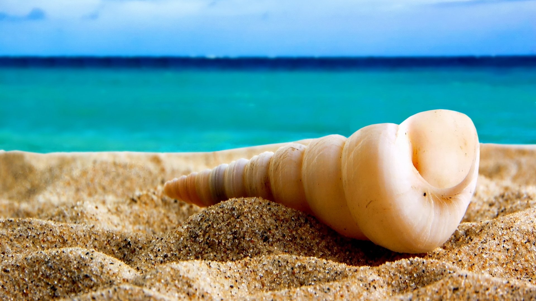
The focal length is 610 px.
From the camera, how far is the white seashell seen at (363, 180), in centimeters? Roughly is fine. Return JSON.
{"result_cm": 9}
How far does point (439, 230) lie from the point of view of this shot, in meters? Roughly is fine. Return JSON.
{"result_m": 0.09}
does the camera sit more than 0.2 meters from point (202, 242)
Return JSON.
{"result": false}
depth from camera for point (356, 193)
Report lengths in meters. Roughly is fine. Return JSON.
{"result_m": 0.09}
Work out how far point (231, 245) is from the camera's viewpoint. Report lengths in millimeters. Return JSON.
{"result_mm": 97}
